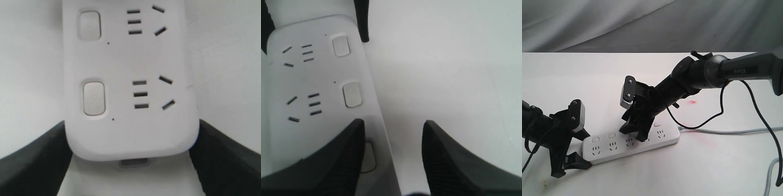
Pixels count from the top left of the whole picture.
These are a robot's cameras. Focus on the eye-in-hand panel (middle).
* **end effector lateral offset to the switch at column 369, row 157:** left by 14 millimeters
